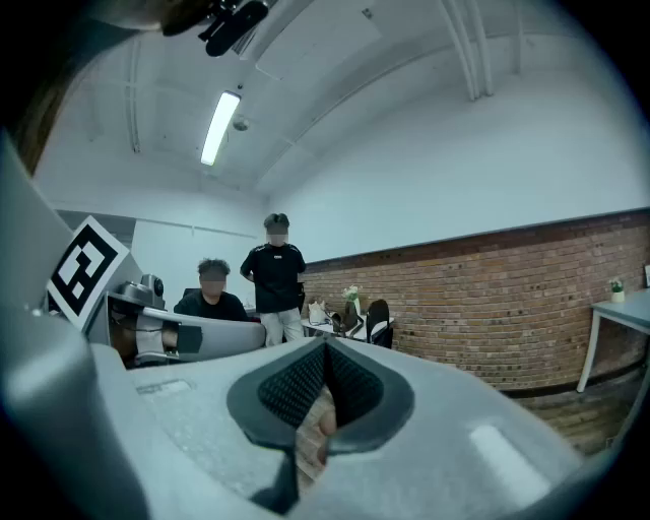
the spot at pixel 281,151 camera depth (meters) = 2.07
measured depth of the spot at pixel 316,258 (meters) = 2.02
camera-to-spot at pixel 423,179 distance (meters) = 1.17
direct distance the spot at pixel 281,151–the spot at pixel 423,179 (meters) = 2.06
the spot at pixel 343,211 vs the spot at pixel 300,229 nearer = spot at pixel 343,211
